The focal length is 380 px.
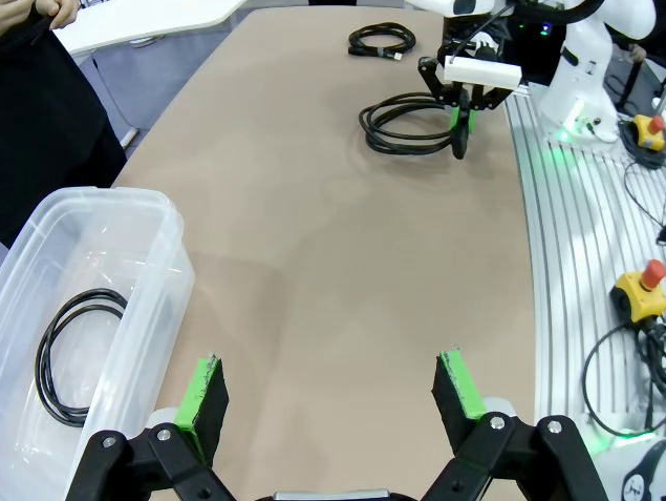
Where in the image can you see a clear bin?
(144, 313)

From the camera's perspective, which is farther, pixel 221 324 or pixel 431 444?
pixel 221 324

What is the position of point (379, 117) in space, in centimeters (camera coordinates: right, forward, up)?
(7.0, 55.2, 20.2)

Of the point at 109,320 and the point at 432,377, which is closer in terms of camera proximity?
the point at 432,377

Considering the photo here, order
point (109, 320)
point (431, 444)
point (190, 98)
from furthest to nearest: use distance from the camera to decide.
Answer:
point (190, 98)
point (109, 320)
point (431, 444)

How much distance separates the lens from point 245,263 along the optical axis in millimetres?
427

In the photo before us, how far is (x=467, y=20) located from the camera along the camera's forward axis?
0.326 m

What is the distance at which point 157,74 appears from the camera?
2311mm

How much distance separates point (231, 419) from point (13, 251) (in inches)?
12.05

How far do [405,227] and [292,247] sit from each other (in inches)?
5.31

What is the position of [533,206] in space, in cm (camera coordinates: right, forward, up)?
(37.2, 63.8, 8.3)

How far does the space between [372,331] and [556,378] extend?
12.36 inches

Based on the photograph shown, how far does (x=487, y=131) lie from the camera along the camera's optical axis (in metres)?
0.538

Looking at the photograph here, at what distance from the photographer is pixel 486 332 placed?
36.5 cm

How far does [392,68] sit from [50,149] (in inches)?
25.15

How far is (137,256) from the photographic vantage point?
0.418m

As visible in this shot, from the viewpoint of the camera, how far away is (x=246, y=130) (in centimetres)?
56.3

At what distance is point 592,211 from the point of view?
2.059ft
